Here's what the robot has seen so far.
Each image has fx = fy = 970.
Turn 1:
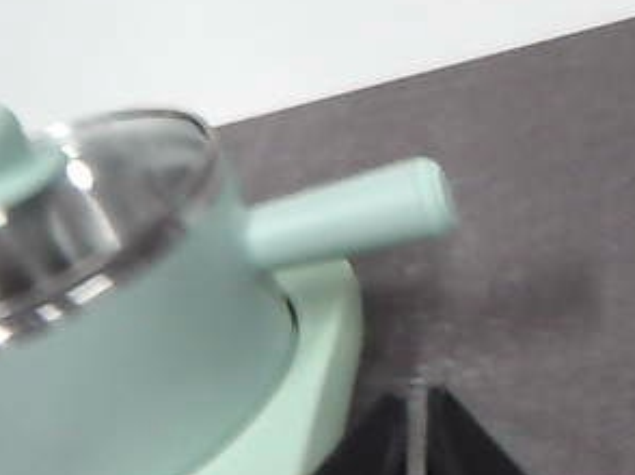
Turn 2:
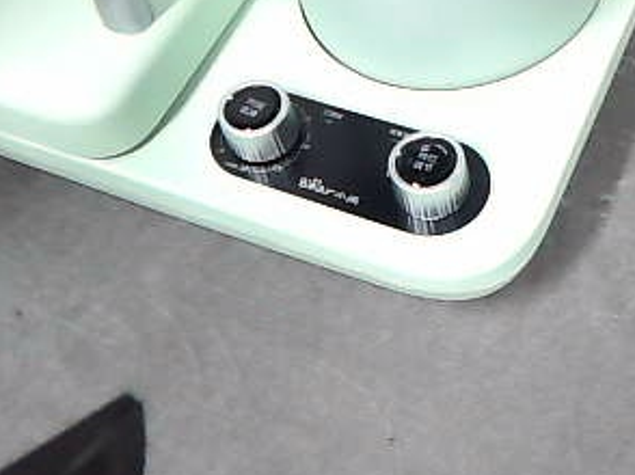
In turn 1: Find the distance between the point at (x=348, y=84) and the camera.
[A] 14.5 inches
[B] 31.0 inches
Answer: B
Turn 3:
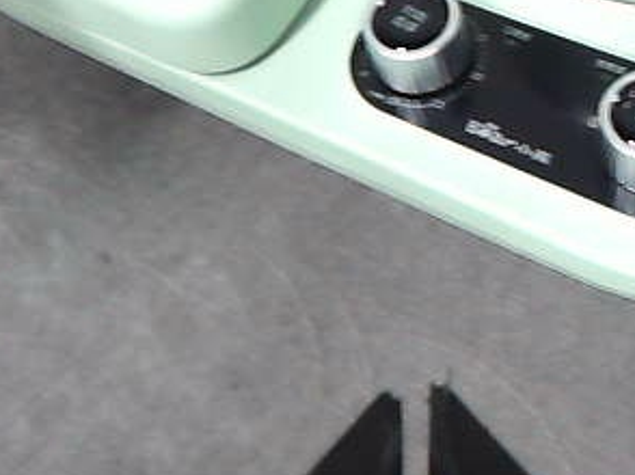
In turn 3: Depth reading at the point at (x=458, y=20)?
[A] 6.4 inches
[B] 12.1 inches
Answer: B
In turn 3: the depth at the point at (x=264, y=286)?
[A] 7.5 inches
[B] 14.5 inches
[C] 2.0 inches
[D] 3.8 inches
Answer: B
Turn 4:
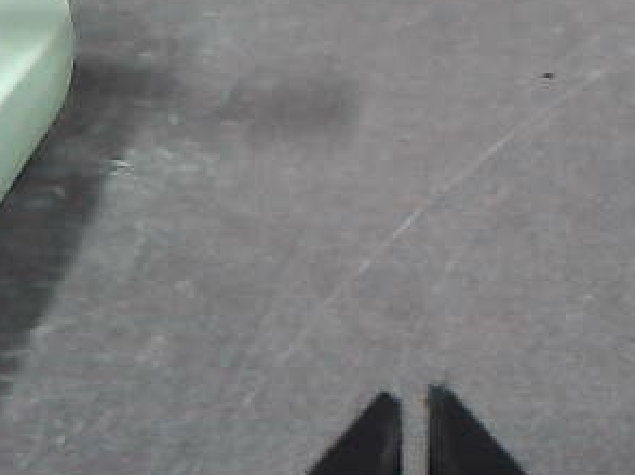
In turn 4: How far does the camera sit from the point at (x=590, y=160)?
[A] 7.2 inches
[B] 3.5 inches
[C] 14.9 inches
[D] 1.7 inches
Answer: C
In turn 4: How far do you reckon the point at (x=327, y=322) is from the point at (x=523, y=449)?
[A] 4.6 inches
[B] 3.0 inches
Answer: B
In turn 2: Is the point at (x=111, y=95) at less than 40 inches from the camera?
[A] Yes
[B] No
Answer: A
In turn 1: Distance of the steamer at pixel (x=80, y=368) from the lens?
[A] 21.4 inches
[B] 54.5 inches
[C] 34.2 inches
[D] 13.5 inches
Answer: D
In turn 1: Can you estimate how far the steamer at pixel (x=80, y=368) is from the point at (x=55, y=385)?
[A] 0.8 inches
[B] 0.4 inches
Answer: B
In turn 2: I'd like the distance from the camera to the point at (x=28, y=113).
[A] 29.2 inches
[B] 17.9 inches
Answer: B
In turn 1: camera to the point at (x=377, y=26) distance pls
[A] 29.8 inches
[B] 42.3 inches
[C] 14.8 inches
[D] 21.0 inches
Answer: A
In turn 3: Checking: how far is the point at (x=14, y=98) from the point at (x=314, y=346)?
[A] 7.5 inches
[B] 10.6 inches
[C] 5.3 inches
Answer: A
